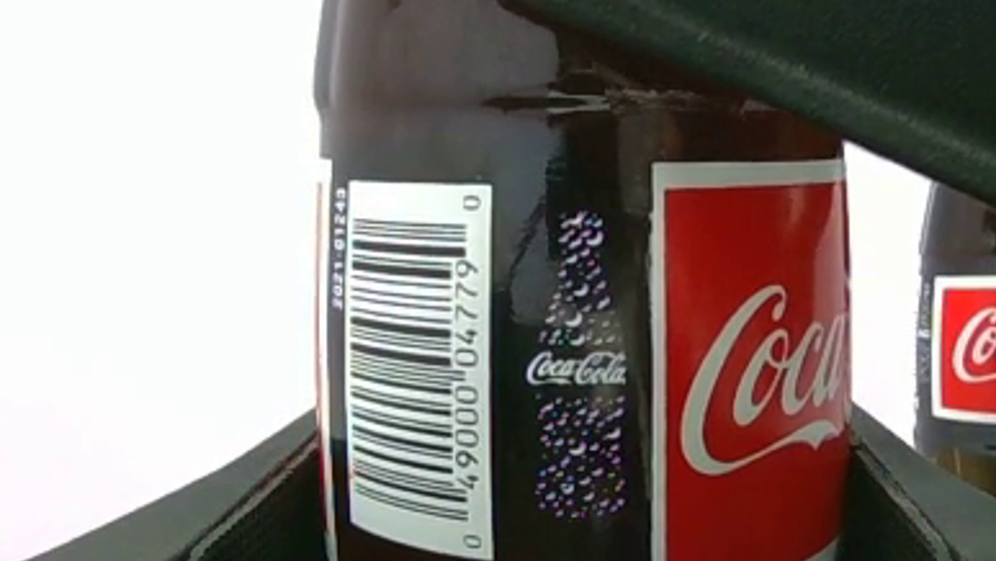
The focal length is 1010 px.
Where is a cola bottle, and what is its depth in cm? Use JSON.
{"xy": [446, 42], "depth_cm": 9.4}
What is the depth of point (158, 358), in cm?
42.1
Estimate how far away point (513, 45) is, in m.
0.091
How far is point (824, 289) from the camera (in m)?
0.104
